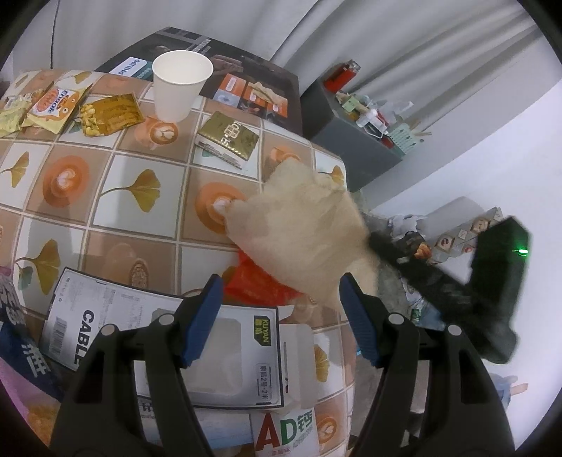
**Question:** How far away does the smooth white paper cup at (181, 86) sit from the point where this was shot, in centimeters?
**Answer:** 17.8

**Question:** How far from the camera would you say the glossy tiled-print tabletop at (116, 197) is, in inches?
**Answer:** 6.8

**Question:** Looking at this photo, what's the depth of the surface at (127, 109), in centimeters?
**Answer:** 19.6

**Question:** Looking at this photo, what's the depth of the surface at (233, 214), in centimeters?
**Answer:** 22.4

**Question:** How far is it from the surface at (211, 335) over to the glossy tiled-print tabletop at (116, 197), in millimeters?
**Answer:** 168

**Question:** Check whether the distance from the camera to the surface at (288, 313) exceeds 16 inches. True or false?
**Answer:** false

